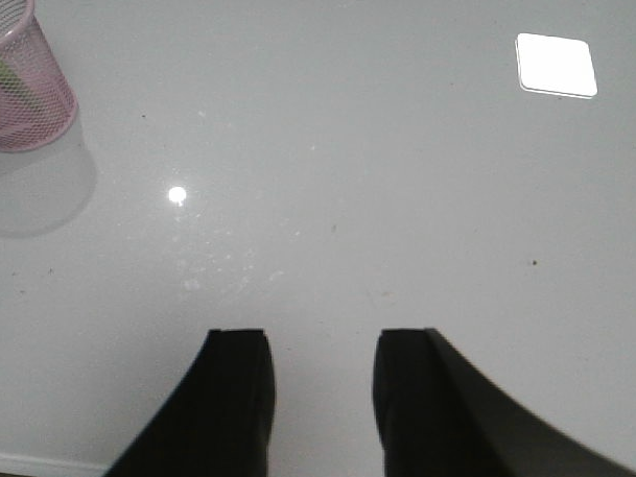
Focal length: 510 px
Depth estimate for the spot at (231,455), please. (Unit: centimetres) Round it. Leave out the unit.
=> 7
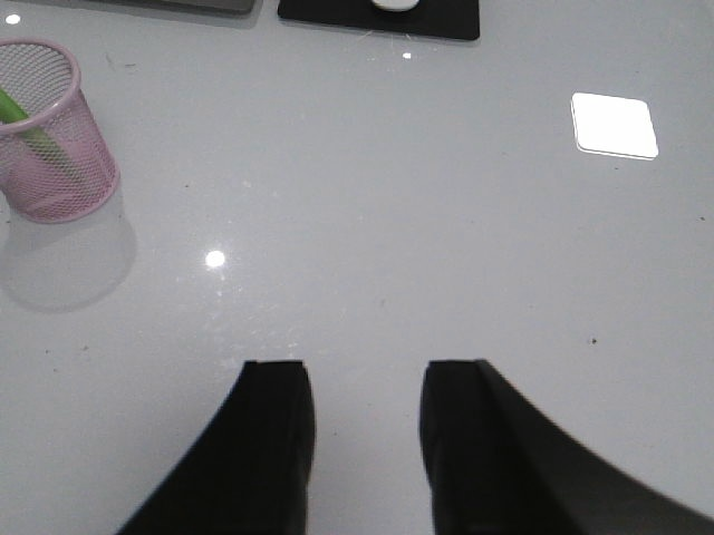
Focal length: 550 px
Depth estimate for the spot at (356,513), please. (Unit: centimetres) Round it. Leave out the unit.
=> 32
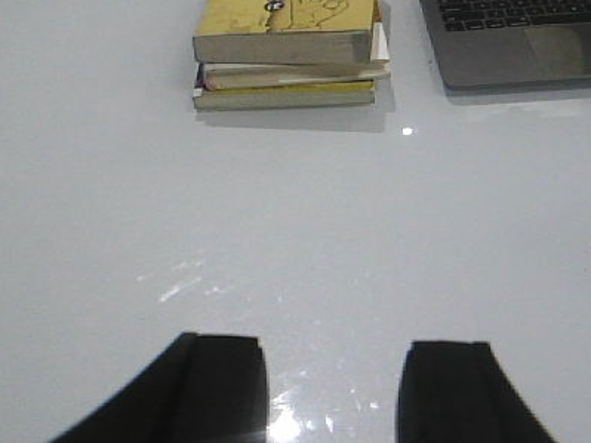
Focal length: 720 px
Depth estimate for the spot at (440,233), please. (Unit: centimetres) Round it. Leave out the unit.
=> 50
